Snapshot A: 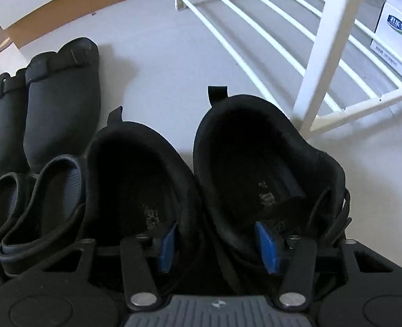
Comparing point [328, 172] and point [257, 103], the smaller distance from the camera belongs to point [328, 172].
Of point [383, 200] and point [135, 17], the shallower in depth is point [383, 200].
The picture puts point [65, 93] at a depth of 278 mm.
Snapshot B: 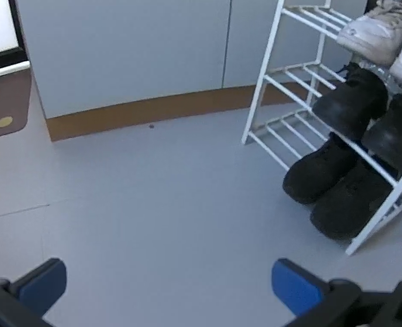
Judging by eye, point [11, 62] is 943 mm from the camera.
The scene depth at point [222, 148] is 769 mm.
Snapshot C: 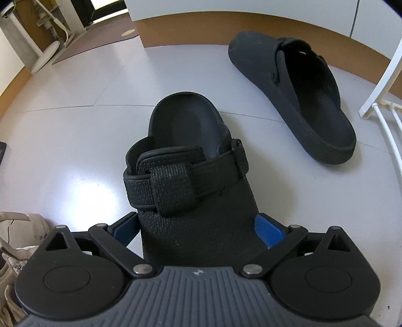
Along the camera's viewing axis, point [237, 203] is 108 mm out.
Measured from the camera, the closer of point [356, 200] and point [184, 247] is point [184, 247].
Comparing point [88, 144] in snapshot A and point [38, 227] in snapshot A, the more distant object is point [88, 144] in snapshot A.
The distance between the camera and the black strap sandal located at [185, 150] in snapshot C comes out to 99 mm.
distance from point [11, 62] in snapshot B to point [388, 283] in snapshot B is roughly 1276 mm
